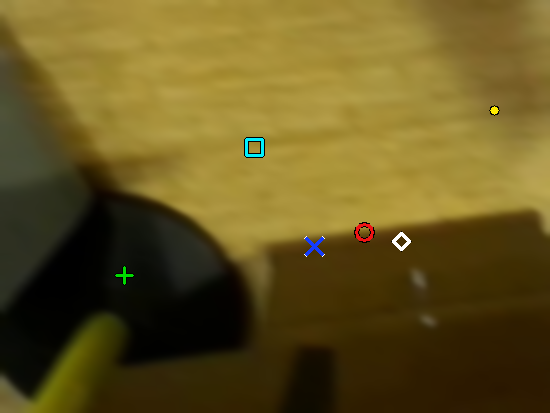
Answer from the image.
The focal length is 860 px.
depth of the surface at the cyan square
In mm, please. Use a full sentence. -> The surface at the cyan square lies at roughly 1147 millimeters from the camera.
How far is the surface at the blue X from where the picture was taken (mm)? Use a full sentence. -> The surface at the blue X is at a depth of 1159 millimeters.
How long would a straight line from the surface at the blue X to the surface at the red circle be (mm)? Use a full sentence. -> In the real scene, the surface at the blue X and the surface at the red circle are separated by 72 millimeters, point to point.
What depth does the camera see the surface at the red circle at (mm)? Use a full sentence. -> Measured from the camera, the surface at the red circle is 1176 millimeters away.
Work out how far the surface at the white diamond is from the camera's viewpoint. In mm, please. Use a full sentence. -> Relative to the camera, the surface at the white diamond sits at a depth of 1125 millimeters.
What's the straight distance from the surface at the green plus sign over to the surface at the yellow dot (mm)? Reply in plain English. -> Straight-line distance, the surface at the green plus sign to the surface at the yellow dot: 530 millimeters.
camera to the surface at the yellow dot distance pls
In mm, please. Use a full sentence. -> The surface at the yellow dot sits 1114 millimeters from the camera.
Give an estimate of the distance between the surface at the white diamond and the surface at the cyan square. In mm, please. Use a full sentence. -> From the surface at the white diamond to the surface at the cyan square it is 229 millimeters.
